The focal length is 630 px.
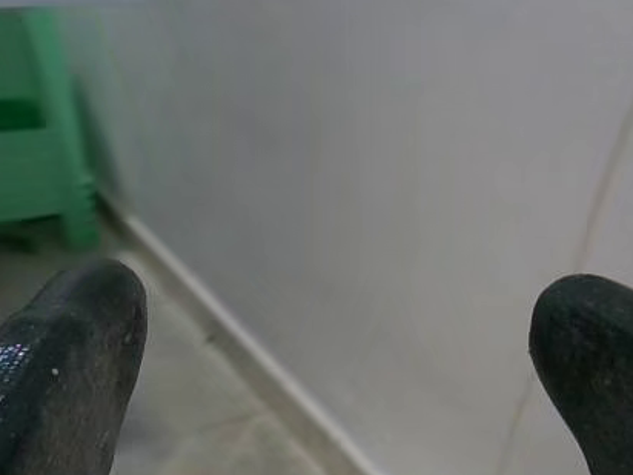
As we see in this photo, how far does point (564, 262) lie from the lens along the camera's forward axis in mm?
584

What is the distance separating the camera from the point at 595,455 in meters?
0.085

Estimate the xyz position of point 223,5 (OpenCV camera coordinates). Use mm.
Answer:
(-132, -330, 887)

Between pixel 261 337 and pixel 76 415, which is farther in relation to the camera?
pixel 261 337

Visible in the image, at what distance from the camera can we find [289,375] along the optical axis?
102.5 centimetres

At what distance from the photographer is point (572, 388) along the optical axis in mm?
92

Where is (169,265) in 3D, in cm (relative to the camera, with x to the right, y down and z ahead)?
(-29.2, 5.4, 124.2)

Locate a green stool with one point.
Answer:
(2, 122)

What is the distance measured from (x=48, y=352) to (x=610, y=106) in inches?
21.02

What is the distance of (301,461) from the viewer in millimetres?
984

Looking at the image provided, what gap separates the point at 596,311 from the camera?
0.089m

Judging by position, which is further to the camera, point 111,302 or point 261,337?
point 261,337

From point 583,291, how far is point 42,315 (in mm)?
77

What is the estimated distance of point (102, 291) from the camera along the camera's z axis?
0.088 metres

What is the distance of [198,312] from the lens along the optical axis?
1.196 m

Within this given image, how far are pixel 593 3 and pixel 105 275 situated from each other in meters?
0.520

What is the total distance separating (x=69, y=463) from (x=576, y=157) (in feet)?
1.800
